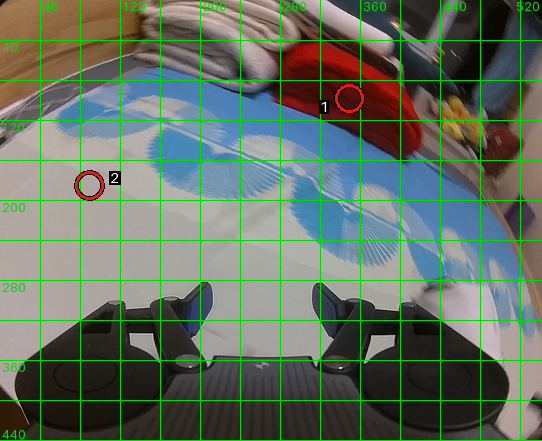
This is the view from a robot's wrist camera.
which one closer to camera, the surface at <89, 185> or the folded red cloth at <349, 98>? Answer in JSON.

{"value": "surface at <89, 185>"}

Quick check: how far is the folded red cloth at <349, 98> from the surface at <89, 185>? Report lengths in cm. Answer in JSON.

{"value_cm": 78.7}

